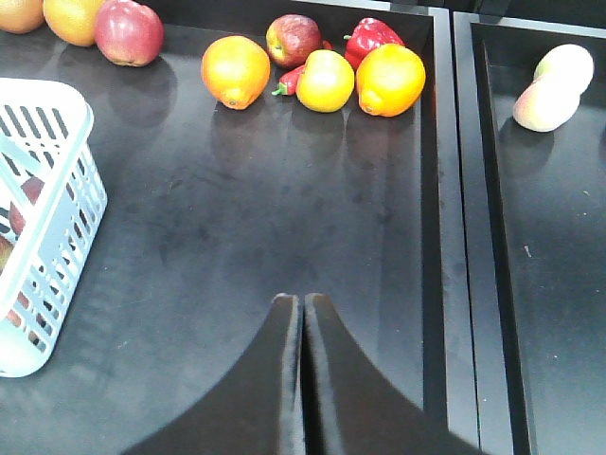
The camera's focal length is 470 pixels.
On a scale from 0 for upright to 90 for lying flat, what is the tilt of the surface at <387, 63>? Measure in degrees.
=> roughly 64 deg
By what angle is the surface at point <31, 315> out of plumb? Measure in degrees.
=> roughly 5 deg
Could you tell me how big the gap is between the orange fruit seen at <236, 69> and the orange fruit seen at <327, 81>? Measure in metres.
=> roughly 0.04m
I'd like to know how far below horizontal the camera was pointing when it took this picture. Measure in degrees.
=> roughly 56 deg
